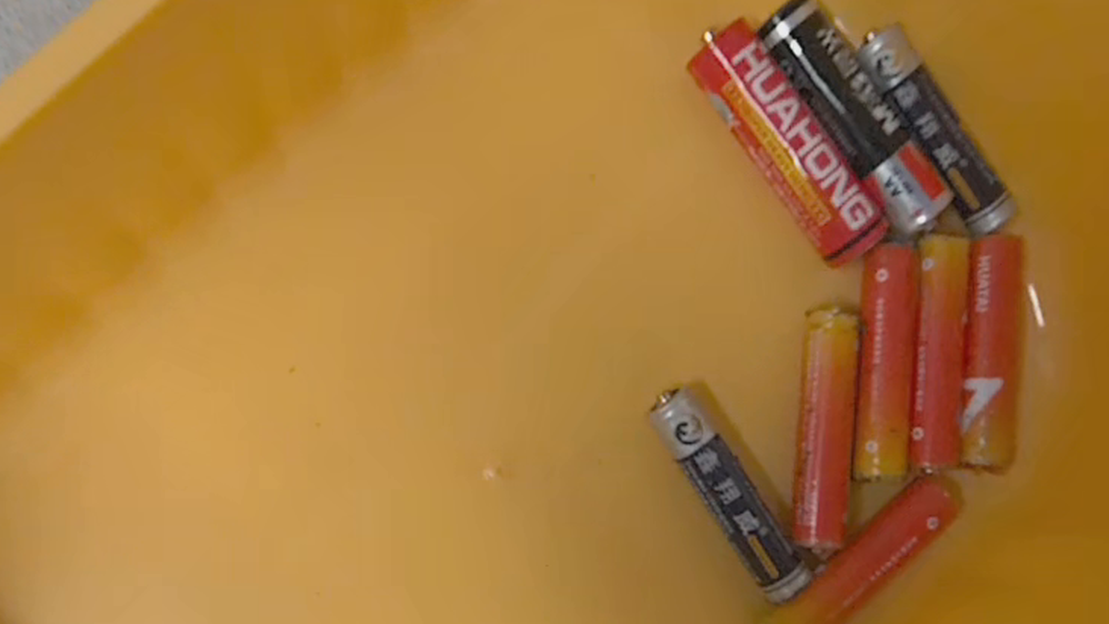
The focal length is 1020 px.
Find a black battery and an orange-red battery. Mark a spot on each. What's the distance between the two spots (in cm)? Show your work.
Black battery: pixel (687, 423), depth ≈ 20.1 cm
Orange-red battery: pixel (929, 505), depth ≈ 20.0 cm
Difference across the image ≈ 5.0 cm
Depth difference = 20.1 - 20.0 = 0.1 cm
Distance = √(difference across the image² + depth difference²) = √(5.0² + 0.1²) = 5.0 cm
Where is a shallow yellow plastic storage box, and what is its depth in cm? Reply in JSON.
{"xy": [150, 562], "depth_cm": 19.7}
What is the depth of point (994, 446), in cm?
20.2
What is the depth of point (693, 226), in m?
0.208
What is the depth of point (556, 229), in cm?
20.6
